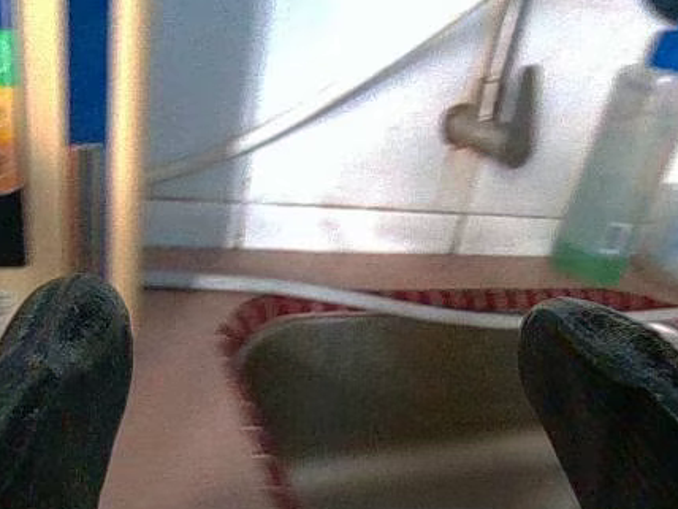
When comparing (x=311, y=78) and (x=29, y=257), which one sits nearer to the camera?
(x=29, y=257)

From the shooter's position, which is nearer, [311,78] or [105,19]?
[105,19]

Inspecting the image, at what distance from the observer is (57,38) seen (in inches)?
9.02

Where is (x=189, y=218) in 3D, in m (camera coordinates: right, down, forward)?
(-0.109, -0.026, 0.458)

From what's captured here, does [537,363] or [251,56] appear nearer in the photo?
[537,363]

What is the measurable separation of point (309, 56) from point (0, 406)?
411 mm

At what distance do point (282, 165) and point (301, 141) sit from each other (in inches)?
0.86

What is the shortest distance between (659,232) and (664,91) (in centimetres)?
14.6

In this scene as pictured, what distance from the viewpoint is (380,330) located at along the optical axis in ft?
1.481

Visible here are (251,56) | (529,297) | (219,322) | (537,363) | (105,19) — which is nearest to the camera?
(537,363)

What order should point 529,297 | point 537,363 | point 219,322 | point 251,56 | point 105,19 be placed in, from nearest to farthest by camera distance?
point 537,363 → point 105,19 → point 219,322 → point 251,56 → point 529,297

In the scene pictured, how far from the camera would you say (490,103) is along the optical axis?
469 millimetres

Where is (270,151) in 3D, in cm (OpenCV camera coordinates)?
(-5.0, -7.4, 46.3)

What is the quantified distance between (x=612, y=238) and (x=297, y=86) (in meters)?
0.291

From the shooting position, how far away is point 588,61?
0.537 m

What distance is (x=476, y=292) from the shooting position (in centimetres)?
50.5

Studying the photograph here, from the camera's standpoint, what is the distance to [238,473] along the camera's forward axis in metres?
0.272

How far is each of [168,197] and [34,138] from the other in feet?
0.681

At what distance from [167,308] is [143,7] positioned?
0.630ft

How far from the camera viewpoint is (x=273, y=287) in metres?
0.428

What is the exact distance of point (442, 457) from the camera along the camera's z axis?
523 millimetres

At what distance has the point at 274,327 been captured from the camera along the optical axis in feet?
1.349

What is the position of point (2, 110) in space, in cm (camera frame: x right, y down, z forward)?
(-12.4, -5.3, 23.0)
